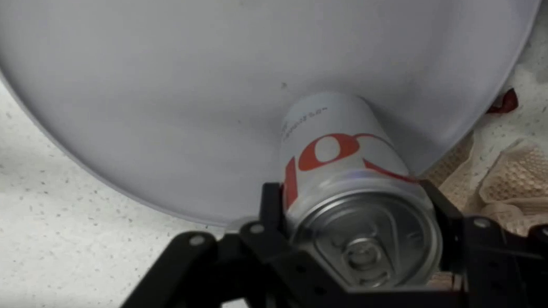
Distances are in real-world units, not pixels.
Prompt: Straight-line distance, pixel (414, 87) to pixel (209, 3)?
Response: 118 millimetres

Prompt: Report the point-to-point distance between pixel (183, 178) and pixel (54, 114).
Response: 78 millimetres

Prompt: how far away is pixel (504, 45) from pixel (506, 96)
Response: 38 millimetres

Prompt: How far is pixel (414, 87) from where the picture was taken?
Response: 213 millimetres

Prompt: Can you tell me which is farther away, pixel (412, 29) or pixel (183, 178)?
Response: pixel (183, 178)

